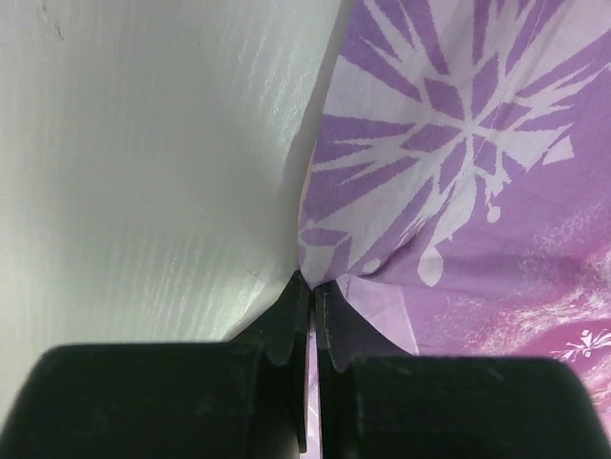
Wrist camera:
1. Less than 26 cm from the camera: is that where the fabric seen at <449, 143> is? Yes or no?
Yes
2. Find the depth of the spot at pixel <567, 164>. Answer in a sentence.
Measured from the camera, the spot at pixel <567, 164> is 13.0 cm away.
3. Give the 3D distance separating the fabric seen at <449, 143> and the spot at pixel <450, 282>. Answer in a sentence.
The segment joining the fabric seen at <449, 143> and the spot at pixel <450, 282> has a length of 6.0 cm.
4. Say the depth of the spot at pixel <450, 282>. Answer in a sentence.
By my estimate, the spot at pixel <450, 282> is 15.1 cm from the camera.
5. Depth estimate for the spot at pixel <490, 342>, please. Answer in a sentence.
Measured from the camera, the spot at pixel <490, 342> is 18.2 cm away.
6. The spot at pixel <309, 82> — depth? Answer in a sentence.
Relative to the camera, the spot at pixel <309, 82> sits at a depth of 10.1 cm.
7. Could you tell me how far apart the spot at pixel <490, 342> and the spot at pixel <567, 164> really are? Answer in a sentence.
The distance from the spot at pixel <490, 342> to the spot at pixel <567, 164> is 9.4 cm.
